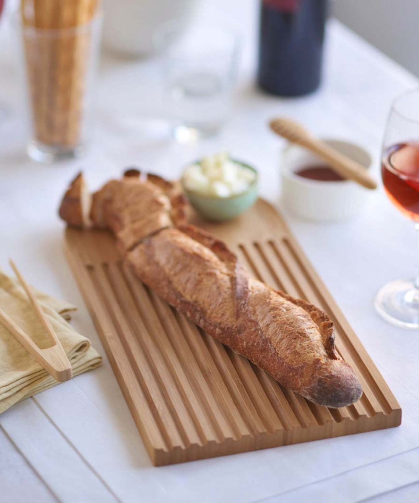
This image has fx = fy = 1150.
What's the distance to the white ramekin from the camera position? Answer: approx. 107.7 cm
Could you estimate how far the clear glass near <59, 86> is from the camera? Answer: approx. 113.1 cm
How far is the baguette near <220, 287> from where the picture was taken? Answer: approx. 94.5 cm
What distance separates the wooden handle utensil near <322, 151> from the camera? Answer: approx. 108.5 cm
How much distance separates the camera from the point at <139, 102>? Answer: approx. 128.4 cm
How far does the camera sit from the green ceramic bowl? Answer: approx. 106.3 cm
